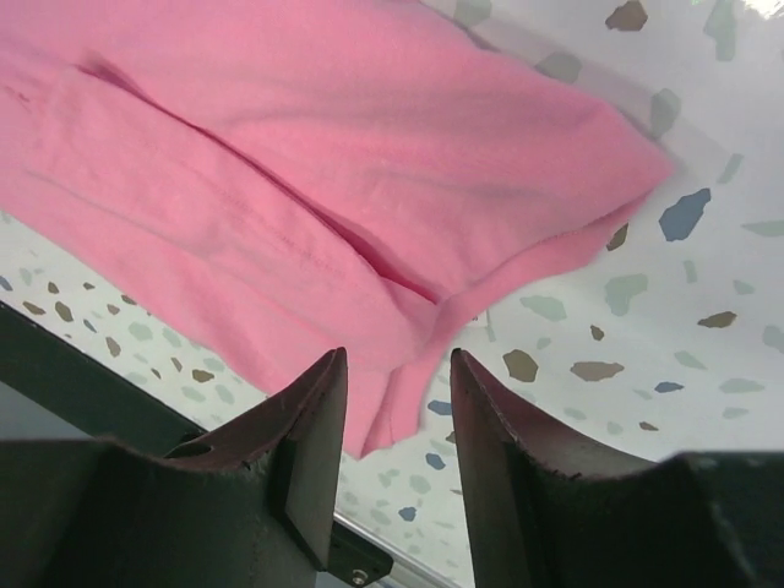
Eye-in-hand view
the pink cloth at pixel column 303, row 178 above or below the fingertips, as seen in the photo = above
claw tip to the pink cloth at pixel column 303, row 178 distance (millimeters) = 101
